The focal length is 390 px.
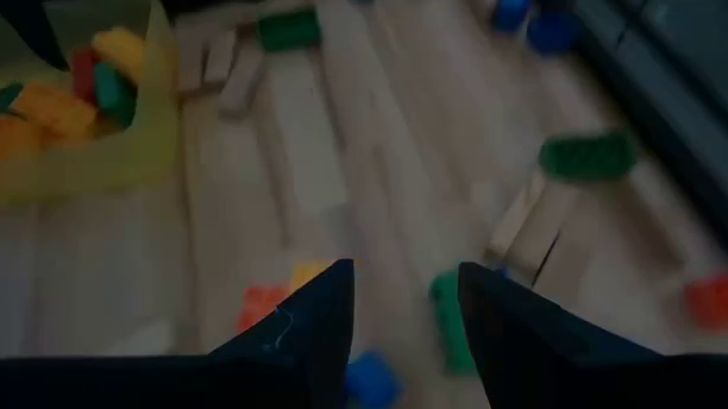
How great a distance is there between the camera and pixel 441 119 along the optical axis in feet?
1.166

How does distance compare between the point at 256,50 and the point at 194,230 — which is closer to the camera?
the point at 194,230

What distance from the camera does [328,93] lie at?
38.3 cm

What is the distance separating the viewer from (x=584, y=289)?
0.274 meters

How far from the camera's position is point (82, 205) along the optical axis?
1.159 feet

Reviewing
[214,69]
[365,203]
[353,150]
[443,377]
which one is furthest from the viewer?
[214,69]

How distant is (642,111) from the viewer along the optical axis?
31.7 centimetres

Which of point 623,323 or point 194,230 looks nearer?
point 623,323

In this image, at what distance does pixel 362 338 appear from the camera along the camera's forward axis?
0.903ft

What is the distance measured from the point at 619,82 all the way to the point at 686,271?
16.9 centimetres

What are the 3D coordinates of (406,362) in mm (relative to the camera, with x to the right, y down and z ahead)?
(29, 109, 265)

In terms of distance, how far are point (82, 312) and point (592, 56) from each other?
49.0 centimetres

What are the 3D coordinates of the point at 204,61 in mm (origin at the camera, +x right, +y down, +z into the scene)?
(-169, -151, 411)

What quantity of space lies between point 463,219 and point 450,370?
11.4 cm

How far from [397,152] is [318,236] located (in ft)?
0.335

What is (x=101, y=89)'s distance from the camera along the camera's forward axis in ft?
1.204

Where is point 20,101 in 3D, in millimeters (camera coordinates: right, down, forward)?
(-304, -91, 348)

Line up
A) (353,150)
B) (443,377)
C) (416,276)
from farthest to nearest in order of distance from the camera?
(353,150), (416,276), (443,377)

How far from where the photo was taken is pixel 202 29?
44.1 centimetres

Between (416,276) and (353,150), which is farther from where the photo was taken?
(353,150)

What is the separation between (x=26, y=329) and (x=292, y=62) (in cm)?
32.7

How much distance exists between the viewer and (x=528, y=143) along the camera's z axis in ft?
1.095

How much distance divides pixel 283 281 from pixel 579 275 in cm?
21.7
